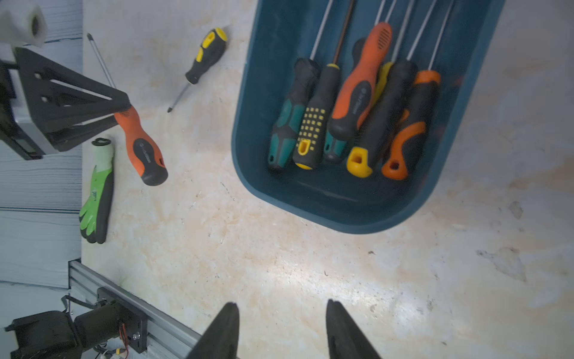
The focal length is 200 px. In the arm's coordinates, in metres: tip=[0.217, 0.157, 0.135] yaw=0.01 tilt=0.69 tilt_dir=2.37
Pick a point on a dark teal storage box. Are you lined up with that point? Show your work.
Dark teal storage box: pixel (353, 205)
Spot straight below the gripper: (346, 244)
Offset right in the image ≈ 0.009 m
Offset up in the image ≈ 0.038 m
Image right, in the arm's axes = (cos(yaw), sin(yaw)) = (cos(0.01), sin(0.01)) = (1.000, 0.010)
Image up, in the arm's axes = (-sin(yaw), cos(yaw)) = (-0.010, 1.000)
Move = offset right × image right + offset up × image up = 0.009 × (1.000, 0.010) + 0.038 × (-0.010, 1.000) = (0.009, 0.038) m
Goal = tip + move = (0.217, 0.157) + (0.009, 0.038) = (0.226, 0.195) m
Distance to move = √(0.009² + 0.038²) = 0.039 m
Lined up (within 0.02 m)? 0.039 ≥ 0.02, so no
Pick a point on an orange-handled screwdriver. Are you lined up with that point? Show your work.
Orange-handled screwdriver: pixel (144, 153)
Spot straight below the gripper: (346, 244)
Offset right in the image ≈ -0.188 m
Offset up in the image ≈ 0.085 m
Image right, in the arm's axes = (cos(yaw), sin(yaw)) = (cos(0.01), sin(0.01)) = (1.000, 0.010)
Image up, in the arm's axes = (-sin(yaw), cos(yaw)) = (-0.010, 1.000)
Move = offset right × image right + offset up × image up = -0.188 × (1.000, 0.010) + 0.085 × (-0.010, 1.000) = (-0.189, 0.083) m
Goal = tip + move = (0.217, 0.157) + (-0.189, 0.083) = (0.028, 0.240) m
Distance to move = √((-0.189)² + 0.083²) = 0.206 m
Lined up (within 0.02 m)? 0.206 ≥ 0.02, so no
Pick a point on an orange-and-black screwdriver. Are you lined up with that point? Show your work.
Orange-and-black screwdriver: pixel (399, 165)
Spot straight below the gripper: (346, 244)
Offset right in the image ≈ 0.047 m
Offset up in the image ≈ 0.070 m
Image right, in the arm's axes = (cos(yaw), sin(yaw)) = (cos(0.01), sin(0.01)) = (1.000, 0.010)
Image up, in the arm's axes = (-sin(yaw), cos(yaw)) = (-0.010, 1.000)
Move = offset right × image right + offset up × image up = 0.047 × (1.000, 0.010) + 0.070 × (-0.010, 1.000) = (0.046, 0.070) m
Goal = tip + move = (0.217, 0.157) + (0.046, 0.070) = (0.263, 0.227) m
Distance to move = √(0.046² + 0.070²) = 0.084 m
Lined up (within 0.02 m)? 0.084 ≥ 0.02, so no
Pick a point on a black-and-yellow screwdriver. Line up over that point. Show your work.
Black-and-yellow screwdriver: pixel (212, 49)
Spot straight below the gripper: (346, 244)
Offset right in the image ≈ -0.167 m
Offset up in the image ≈ 0.223 m
Image right, in the arm's axes = (cos(yaw), sin(yaw)) = (cos(0.01), sin(0.01)) = (1.000, 0.010)
Image up, in the arm's axes = (-sin(yaw), cos(yaw)) = (-0.010, 1.000)
Move = offset right × image right + offset up × image up = -0.167 × (1.000, 0.010) + 0.223 × (-0.010, 1.000) = (-0.169, 0.221) m
Goal = tip + move = (0.217, 0.157) + (-0.169, 0.221) = (0.048, 0.378) m
Distance to move = √((-0.169)² + 0.221²) = 0.278 m
Lined up before the move (within 0.02 m)? 0.278 ≥ 0.02, so no
